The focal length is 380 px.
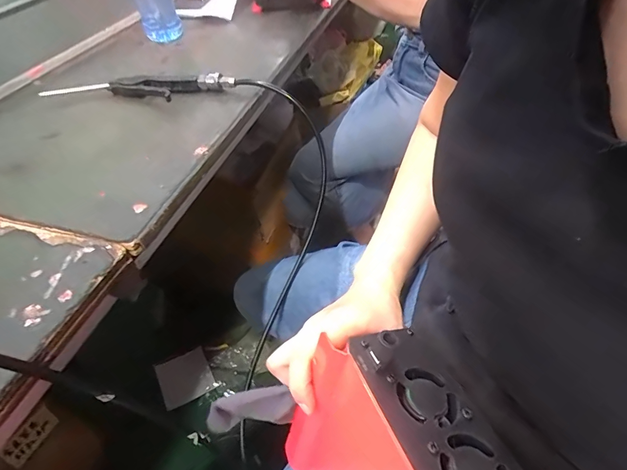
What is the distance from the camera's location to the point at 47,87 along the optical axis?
1.736ft

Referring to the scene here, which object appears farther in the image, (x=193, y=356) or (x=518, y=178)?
(x=193, y=356)

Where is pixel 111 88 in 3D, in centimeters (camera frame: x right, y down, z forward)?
(-28.7, -20.9, 53.4)

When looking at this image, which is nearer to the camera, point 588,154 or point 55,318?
point 588,154

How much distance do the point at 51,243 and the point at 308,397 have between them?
27.3 centimetres

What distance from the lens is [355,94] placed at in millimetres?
1558

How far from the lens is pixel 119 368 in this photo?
89.7cm

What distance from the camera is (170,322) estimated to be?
964 millimetres

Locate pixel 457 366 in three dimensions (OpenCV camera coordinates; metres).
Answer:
(0.102, 0.094, 0.268)

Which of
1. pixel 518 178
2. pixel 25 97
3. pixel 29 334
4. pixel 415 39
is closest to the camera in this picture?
pixel 518 178

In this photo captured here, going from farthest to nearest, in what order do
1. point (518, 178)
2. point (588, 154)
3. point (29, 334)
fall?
point (29, 334) > point (518, 178) > point (588, 154)

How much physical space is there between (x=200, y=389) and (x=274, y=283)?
0.536 m

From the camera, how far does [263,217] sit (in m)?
0.931

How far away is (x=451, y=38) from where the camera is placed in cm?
26.4

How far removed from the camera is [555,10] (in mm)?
174

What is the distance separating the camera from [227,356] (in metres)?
1.013

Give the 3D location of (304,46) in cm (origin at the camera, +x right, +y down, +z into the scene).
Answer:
(-1.6, -34.5, 68.5)

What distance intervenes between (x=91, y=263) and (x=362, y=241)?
33.46 inches

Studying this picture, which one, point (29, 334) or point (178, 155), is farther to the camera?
point (178, 155)

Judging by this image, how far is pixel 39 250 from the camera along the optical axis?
1.105ft

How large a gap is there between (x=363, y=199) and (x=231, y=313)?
1.643 ft

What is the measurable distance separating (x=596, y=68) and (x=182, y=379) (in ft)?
3.346

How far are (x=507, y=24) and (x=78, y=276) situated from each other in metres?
0.356
